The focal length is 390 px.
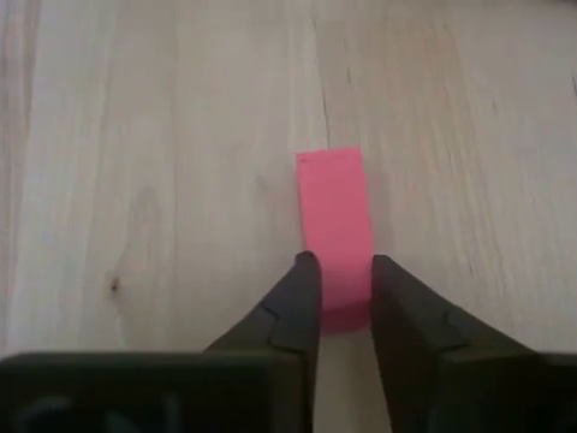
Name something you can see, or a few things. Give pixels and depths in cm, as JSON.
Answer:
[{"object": "pink eraser", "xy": [334, 229], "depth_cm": 10.6}]

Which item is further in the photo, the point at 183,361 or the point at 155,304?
the point at 155,304

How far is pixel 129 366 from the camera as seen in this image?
0.114 ft

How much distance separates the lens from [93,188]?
0.101m

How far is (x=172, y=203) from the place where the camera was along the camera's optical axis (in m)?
0.100

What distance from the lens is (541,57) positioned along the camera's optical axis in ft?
0.354

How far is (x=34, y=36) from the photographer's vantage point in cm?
11.1

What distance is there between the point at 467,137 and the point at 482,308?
0.045 metres

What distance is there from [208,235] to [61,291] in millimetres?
38

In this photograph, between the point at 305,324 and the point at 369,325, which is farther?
the point at 369,325

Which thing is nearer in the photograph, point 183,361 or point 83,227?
point 183,361

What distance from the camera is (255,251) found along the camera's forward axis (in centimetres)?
9.8

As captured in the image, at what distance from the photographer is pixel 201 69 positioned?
0.108 metres

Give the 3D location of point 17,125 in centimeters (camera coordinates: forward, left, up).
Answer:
(10.5, 7.2, 2.4)

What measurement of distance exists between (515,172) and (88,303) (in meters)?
0.114

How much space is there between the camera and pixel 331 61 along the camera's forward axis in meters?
0.108

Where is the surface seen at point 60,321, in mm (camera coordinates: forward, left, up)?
(95, 54, -25)

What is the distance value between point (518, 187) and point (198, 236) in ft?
0.277
